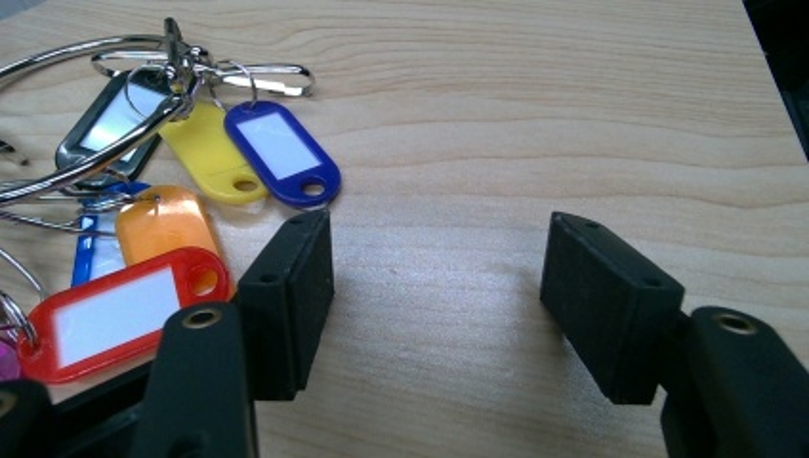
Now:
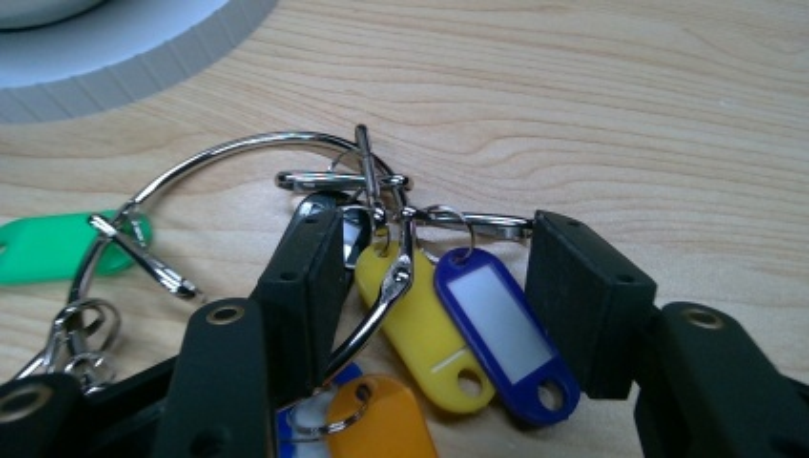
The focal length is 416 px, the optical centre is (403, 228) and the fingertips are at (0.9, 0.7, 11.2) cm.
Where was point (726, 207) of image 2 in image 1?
[478, 60]
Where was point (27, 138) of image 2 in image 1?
out of view
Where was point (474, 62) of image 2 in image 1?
out of view
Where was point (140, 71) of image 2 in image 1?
out of view
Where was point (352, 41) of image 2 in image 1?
out of view
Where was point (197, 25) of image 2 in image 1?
out of view
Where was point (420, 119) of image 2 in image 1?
[235, 23]
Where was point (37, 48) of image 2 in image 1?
out of view
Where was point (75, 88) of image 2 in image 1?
out of view
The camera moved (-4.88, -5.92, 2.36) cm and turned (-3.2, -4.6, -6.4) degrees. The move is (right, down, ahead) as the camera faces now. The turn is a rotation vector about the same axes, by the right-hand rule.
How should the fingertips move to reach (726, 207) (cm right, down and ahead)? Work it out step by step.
In image 1: (478, 60)
Lens distortion: small
With the camera's turn undone = (478, 60) rotated by (3.2, 4.6, 6.4) degrees = (536, 40)
Disparity in x = 536 - 726 = -190 px
Pixels from centre = 536 - 403 = 133 px
Depth = (focal length * move right - pixels from centre * move ahead) / disparity = (416 * (-4.88) - 133 * 2.36) / (-190) = (-2030.08 - 313.88) / (-190) = -2343.96 / (-190) = 12.3 cm
Right of the camera = (x - centre x) * depth / focal length = (726 - 403) * 12.3 / 416 = 9.6 cm
Down from the camera = (y - centre y) * depth / focal length = (207 - 228) * 12.3 / 416 = -0.6 cm
From the fingertips = (right, down, depth) - fingertips = (9.6, -0.6, 12.3) - (0.9, 0.7, 11.2) = (8.7, -1.3, 1.1) cm
Between the fingers? no
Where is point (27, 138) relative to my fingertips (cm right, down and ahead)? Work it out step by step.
In image 1: out of view, so can't triangulate
Estimated depth ~ 13.7 cm
Right of the camera = (x - centre x) * depth / focal length = (27 - 403) * 13.7 / 416 = -12.4 cm
Down from the camera = (y - centre y) * depth / focal length = (138 - 228) * 13.7 / 416 = -3.0 cm
From the fingertips = (right, down, depth) - fingertips = (-12.4, -3.0, 13.7) - (0.9, 0.7, 11.2) = (-13.3, -3.7, 2.5) cm
Between the fingers? no
